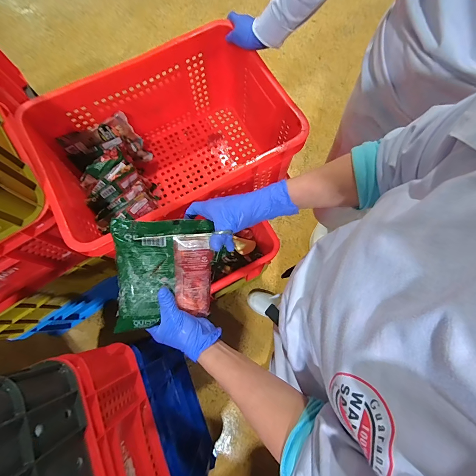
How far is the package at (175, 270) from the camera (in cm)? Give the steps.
Edge pixels: (125, 218), (125, 332)
Actual size ≈ 16.2 cm
Size in the image = 332 − 218 = 114 px
Focal length ≈ 280 px
Distance = focal length × actual size ÷ size in the image = 280 × 16.2 ÷ 114 = 39.8 cm
